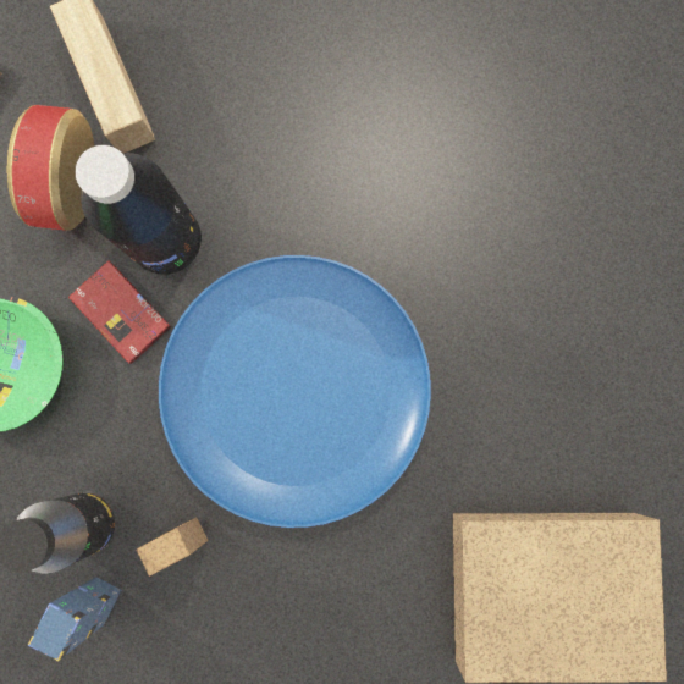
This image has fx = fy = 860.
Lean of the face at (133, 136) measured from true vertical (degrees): 0
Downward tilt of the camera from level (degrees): 84
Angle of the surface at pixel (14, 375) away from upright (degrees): 90
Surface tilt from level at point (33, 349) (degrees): 33
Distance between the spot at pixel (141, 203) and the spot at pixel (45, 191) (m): 0.103
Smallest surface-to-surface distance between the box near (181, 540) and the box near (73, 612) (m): 0.042
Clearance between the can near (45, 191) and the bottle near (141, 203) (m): 0.030
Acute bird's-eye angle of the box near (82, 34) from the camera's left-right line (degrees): 66
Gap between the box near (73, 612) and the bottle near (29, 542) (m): 0.017
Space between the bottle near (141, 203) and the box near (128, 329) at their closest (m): 0.014
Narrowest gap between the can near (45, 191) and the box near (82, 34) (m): 0.008
